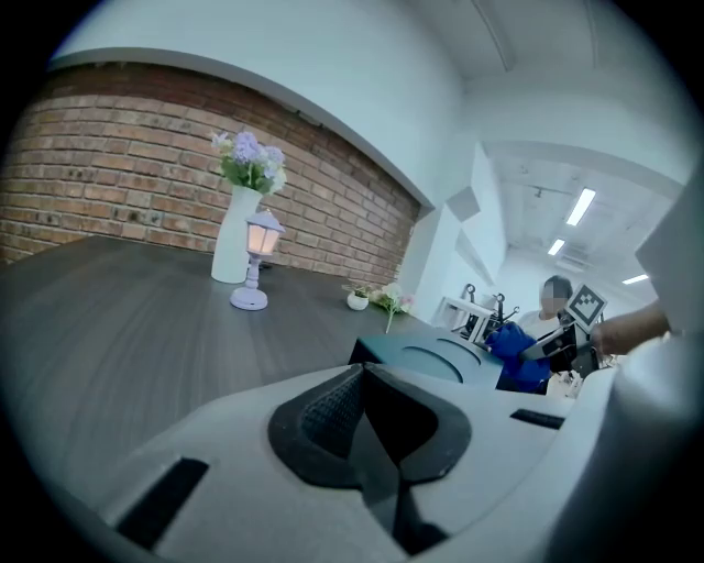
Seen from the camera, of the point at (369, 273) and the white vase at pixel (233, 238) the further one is the point at (369, 273).
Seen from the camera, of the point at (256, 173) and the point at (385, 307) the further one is the point at (385, 307).
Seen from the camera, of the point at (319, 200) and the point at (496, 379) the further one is the point at (319, 200).
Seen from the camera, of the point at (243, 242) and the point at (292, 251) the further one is the point at (292, 251).
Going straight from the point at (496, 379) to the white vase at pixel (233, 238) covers fifty-six centimetres.
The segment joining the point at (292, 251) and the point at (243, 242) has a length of thirty-eight centimetres.
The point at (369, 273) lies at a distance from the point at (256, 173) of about eighty-six centimetres.
